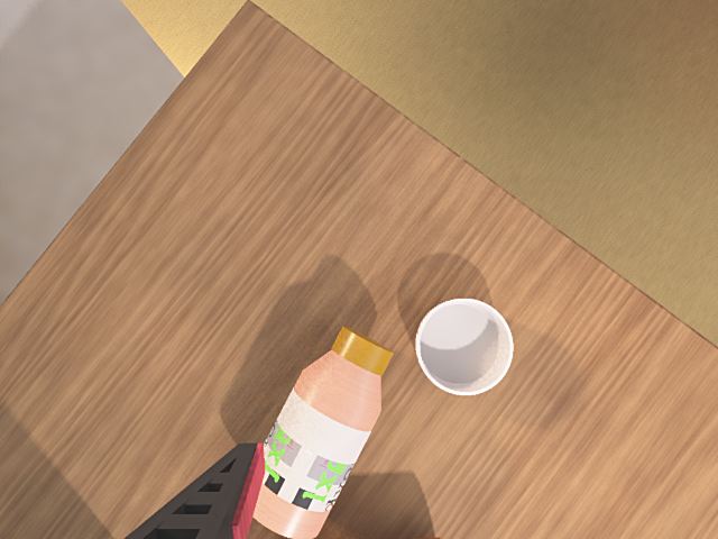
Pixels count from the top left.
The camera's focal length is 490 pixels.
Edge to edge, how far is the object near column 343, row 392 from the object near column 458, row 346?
1.2 cm
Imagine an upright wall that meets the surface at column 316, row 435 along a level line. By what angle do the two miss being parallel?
86°
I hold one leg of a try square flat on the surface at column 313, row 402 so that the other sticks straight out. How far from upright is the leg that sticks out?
26°
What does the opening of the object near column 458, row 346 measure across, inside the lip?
4.7 cm
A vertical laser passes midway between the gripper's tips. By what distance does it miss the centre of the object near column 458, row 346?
2.7 cm
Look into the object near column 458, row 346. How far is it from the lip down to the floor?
1.8 cm
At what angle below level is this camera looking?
86°
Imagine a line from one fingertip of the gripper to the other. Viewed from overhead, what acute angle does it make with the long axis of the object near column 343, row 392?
62°
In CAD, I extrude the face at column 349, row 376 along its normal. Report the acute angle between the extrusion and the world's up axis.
27°
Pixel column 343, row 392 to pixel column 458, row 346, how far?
7.6 cm
